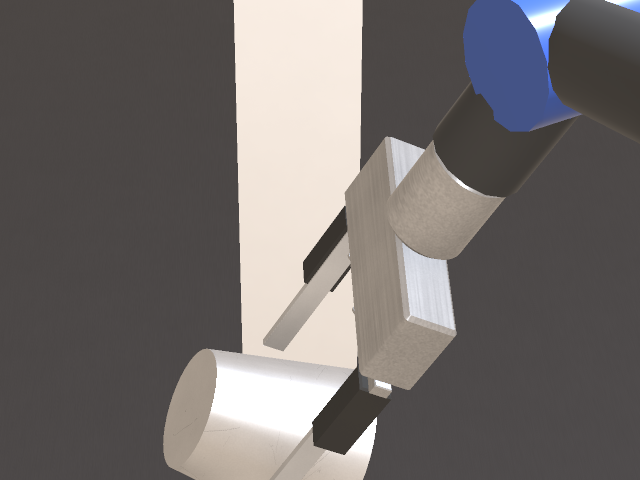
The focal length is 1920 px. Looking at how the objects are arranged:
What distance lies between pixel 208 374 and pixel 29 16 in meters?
2.72

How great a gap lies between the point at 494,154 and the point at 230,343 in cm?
191.3

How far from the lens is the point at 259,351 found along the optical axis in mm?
1599

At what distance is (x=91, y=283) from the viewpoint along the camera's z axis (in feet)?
9.24

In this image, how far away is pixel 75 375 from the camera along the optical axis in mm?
2628

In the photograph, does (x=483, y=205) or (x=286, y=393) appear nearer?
(x=483, y=205)

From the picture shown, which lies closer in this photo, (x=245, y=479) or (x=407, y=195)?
(x=407, y=195)

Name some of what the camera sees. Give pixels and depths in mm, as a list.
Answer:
- cup [254, 418]: 912 mm

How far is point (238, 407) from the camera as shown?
2.987 feet

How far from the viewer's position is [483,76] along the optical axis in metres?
0.79

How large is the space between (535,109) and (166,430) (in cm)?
29.1

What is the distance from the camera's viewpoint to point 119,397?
8.488 ft

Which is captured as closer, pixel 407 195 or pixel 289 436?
pixel 407 195

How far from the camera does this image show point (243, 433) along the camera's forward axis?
2.985 feet

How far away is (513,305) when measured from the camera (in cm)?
277.1

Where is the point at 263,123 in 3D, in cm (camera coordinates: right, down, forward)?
(-4.4, -9.0, 148.1)

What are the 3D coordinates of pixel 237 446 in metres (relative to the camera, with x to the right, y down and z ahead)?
(-0.039, 0.098, 0.911)

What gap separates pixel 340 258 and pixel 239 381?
0.08 meters
